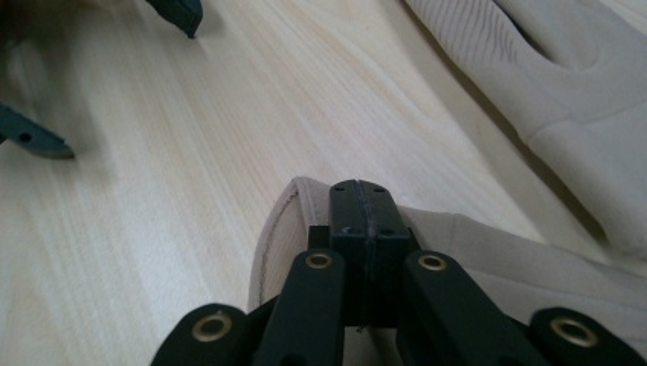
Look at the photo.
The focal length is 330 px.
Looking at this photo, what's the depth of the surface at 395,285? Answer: About 0.075 m
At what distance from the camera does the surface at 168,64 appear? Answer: About 0.162 m
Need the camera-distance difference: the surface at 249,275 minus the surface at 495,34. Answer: About -0.033 m
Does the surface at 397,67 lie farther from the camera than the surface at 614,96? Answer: Yes
